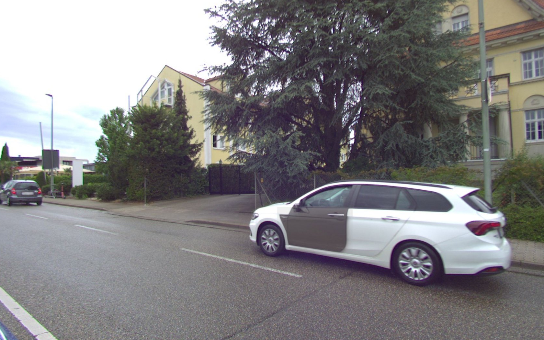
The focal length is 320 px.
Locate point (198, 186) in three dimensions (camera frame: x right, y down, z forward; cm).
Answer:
(-491, 105, 2134)

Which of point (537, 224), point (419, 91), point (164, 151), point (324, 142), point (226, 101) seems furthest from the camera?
point (164, 151)

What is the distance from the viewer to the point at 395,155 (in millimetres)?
15323

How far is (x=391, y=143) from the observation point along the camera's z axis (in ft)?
40.3

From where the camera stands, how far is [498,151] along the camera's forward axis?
19.4 metres

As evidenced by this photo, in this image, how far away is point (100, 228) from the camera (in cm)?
999

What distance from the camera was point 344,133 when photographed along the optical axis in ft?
53.0

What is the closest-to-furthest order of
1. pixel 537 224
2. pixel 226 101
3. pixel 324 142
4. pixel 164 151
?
pixel 537 224 → pixel 226 101 → pixel 324 142 → pixel 164 151

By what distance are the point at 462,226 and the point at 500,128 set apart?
645 inches

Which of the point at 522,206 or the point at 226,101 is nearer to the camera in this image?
the point at 522,206

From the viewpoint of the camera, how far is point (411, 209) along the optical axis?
15.9 ft

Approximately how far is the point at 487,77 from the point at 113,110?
46.9 metres

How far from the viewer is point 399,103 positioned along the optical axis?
12.8 metres

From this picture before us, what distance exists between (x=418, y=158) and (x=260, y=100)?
6.47 m

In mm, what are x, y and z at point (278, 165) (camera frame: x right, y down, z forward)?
(218, -169, 11969)

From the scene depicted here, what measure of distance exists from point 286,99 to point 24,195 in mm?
17114

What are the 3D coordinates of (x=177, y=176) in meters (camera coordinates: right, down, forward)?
(-5.98, 0.43, 20.17)

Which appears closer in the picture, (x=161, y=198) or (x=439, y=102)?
(x=439, y=102)

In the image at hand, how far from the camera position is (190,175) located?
20940 millimetres

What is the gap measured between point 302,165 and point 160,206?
9794 millimetres

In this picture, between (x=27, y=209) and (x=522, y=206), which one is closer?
(x=522, y=206)

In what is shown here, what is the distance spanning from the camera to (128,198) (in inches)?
887

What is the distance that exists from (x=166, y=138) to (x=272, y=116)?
903cm
